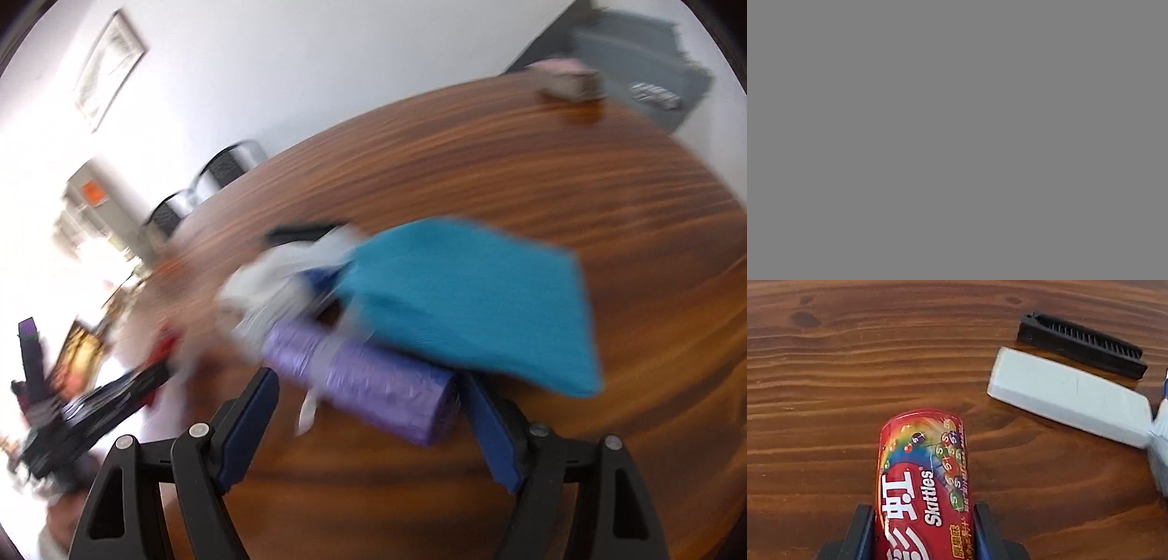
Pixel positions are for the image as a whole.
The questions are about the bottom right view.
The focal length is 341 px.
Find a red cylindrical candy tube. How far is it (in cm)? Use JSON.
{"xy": [924, 534], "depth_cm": 9.9}
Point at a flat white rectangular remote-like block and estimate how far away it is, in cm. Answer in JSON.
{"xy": [1069, 403], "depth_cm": 17.4}
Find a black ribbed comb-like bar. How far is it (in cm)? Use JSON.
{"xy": [1082, 345], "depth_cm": 21.3}
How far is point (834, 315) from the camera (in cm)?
24.5
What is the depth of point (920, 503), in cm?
10.5
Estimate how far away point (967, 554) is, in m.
0.099
